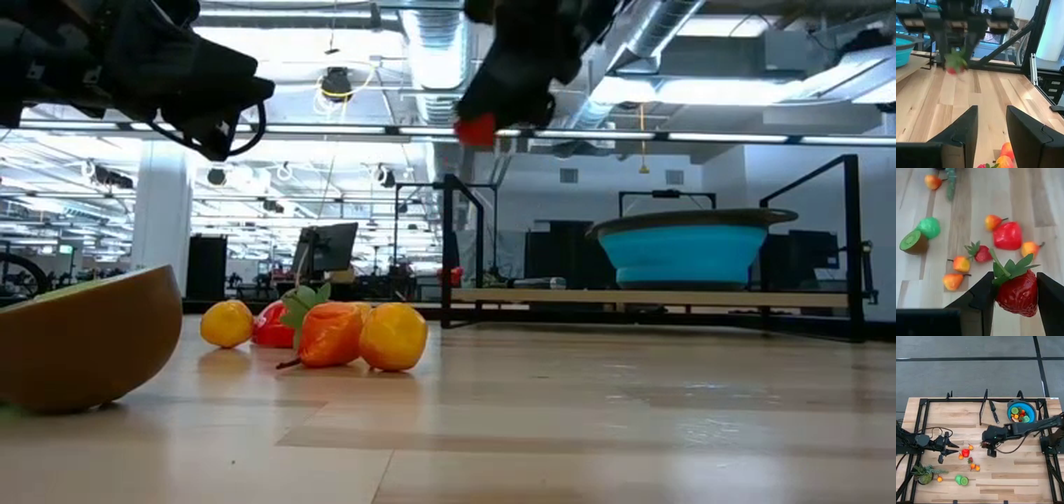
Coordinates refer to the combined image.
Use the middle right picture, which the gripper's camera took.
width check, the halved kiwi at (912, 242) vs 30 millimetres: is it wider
yep

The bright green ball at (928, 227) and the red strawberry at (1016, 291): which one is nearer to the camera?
the red strawberry

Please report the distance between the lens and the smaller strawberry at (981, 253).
about 263 millimetres

